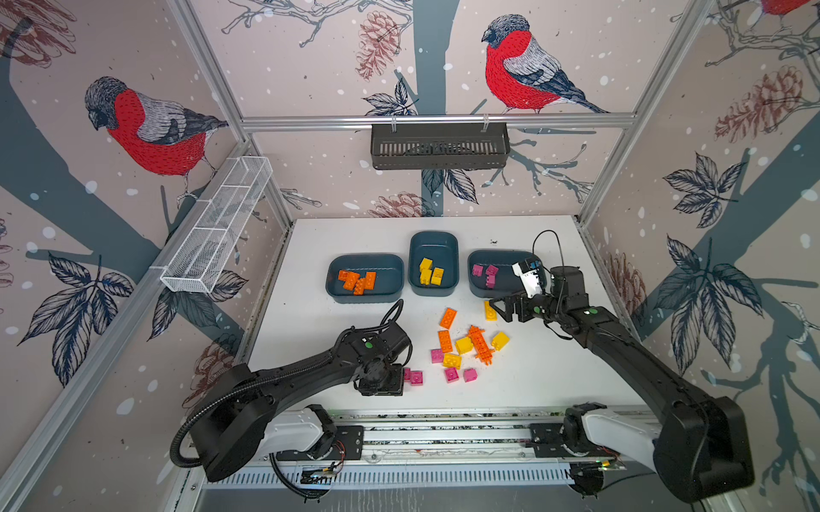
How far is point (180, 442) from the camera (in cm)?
38.5
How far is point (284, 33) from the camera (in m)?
0.811
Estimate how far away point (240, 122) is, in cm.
94.7
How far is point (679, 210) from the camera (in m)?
0.796
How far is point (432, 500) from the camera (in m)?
0.675
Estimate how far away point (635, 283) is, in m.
0.986
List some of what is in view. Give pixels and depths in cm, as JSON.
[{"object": "pink lego", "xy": [492, 270], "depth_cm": 106.4}, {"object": "yellow lego upright", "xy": [438, 273], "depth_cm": 105.8}, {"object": "orange fence lego piece", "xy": [484, 352], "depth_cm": 88.1}, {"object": "yellow lego", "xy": [450, 361], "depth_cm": 87.1}, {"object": "pink lego", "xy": [470, 374], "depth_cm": 83.9}, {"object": "yellow square lego", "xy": [463, 346], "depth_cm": 89.3}]
